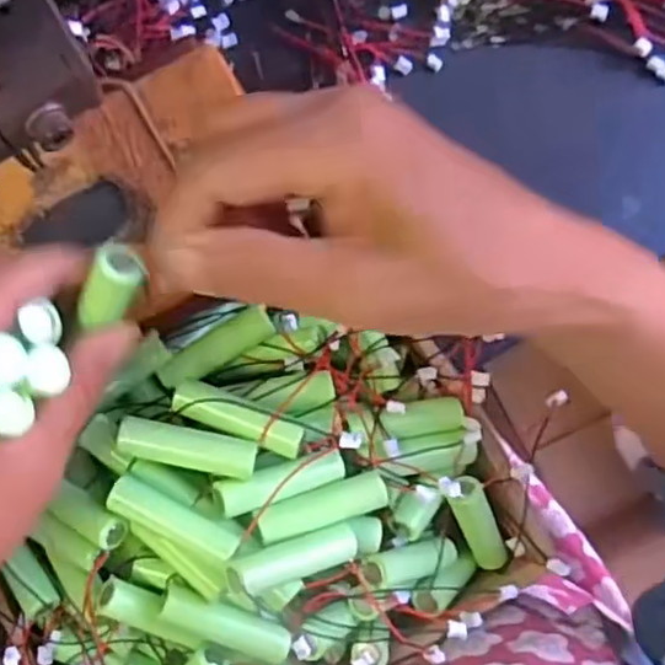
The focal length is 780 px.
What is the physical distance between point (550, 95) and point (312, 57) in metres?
0.122

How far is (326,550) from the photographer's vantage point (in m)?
0.272

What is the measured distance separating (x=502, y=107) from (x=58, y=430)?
0.294 metres

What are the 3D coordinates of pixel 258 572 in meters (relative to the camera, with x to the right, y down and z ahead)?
(-0.025, 0.080, 0.253)

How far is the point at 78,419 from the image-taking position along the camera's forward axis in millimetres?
234

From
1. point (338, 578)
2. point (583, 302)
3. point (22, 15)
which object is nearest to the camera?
point (22, 15)

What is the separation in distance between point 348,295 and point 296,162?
37 mm

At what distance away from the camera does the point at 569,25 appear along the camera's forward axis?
416 millimetres

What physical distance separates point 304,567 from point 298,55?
0.838 feet

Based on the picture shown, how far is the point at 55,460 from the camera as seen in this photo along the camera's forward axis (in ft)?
0.760

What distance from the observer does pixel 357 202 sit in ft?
0.705

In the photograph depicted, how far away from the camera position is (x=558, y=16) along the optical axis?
1.361 ft

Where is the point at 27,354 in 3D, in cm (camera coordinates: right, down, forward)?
(-8.7, 0.6, 21.4)

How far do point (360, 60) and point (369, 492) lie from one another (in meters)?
0.222

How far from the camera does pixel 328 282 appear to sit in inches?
8.37

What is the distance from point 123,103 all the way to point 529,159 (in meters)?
0.225

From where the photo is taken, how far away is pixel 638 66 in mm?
421

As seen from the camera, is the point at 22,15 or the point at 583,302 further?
the point at 583,302

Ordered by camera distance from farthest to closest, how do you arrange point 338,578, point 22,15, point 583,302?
point 338,578, point 583,302, point 22,15

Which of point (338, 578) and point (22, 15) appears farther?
point (338, 578)

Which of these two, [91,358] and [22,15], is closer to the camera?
[22,15]

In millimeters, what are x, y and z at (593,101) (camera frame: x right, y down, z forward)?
(127, -113, 425)

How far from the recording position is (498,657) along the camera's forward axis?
28.4 centimetres
